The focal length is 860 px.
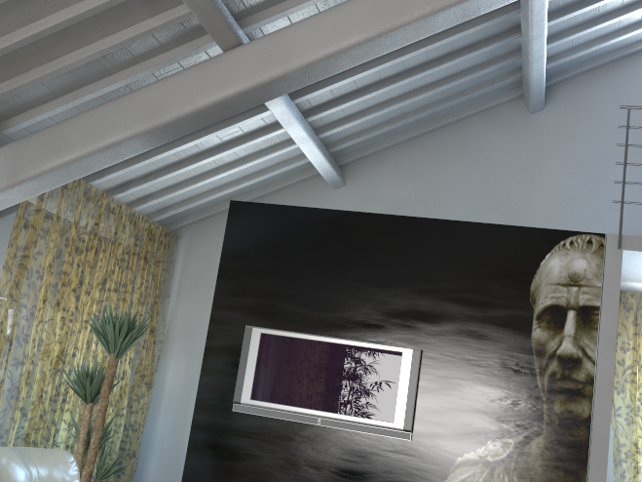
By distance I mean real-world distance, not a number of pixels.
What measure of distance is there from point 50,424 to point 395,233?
8.08 metres

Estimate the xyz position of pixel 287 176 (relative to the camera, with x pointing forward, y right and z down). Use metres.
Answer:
(8.49, -0.33, -0.64)

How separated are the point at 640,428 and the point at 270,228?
7699 mm

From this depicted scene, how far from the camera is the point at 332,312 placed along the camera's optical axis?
21.3 ft

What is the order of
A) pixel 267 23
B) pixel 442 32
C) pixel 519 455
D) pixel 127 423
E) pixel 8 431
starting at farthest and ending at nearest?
1. pixel 127 423
2. pixel 8 431
3. pixel 442 32
4. pixel 519 455
5. pixel 267 23

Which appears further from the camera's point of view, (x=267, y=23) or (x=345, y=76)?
(x=345, y=76)

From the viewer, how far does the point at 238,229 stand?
6820mm

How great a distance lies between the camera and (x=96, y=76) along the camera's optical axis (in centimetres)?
570

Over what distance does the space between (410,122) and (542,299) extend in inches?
102

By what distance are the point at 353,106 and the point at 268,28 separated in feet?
5.78

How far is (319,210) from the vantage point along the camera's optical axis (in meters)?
6.70

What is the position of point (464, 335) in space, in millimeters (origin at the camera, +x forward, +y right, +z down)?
(6246, 1018, 668)

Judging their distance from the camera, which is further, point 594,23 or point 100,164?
point 594,23

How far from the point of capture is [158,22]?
17.2 feet

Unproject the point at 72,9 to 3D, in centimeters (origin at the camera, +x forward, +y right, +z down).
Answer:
(489, -144, -134)

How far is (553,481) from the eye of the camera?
5.91m

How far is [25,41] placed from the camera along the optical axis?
497 centimetres

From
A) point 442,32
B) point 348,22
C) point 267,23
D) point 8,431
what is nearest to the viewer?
point 348,22

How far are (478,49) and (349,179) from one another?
2.02 metres

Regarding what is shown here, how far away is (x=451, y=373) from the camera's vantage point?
245 inches

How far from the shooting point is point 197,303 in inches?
337

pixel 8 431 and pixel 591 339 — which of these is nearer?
pixel 591 339

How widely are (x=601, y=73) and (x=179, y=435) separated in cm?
524
